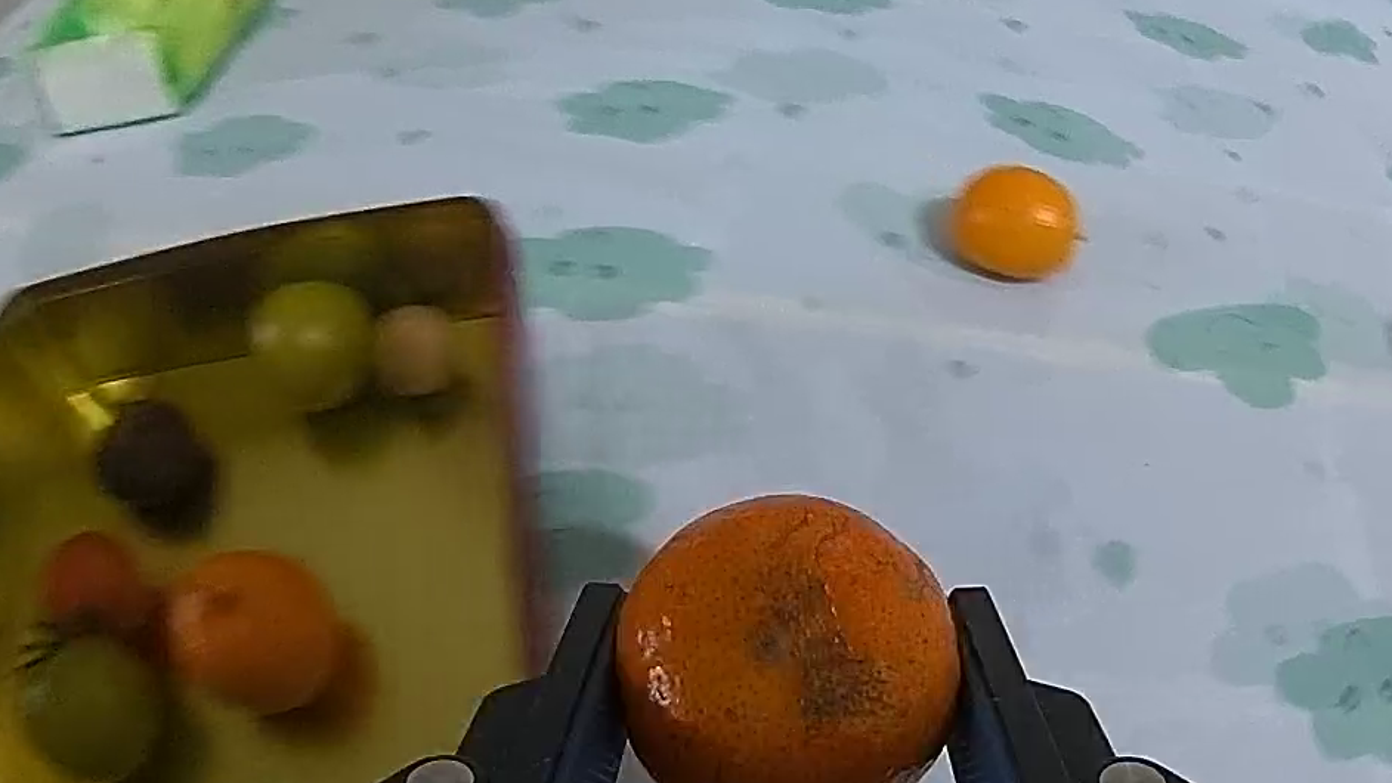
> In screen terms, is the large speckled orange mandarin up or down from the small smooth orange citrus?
Down
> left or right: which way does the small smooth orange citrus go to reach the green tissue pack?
Left
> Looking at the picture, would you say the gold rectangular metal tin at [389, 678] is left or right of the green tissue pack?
Right
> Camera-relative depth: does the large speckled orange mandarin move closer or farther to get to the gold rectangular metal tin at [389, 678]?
Farther
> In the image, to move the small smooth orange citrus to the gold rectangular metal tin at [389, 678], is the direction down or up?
Down
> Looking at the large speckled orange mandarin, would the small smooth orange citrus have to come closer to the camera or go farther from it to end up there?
Closer
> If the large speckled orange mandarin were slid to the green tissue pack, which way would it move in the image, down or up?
Up
